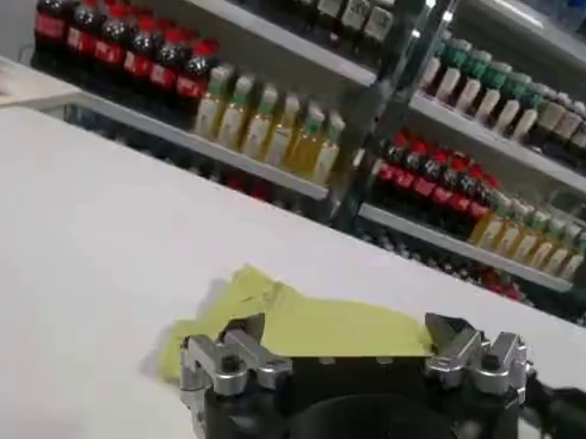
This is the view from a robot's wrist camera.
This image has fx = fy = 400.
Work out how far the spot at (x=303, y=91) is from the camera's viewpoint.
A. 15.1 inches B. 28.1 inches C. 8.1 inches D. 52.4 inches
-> D
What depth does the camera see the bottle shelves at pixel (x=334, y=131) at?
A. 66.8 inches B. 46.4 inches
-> B
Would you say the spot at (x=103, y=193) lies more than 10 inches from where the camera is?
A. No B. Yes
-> B
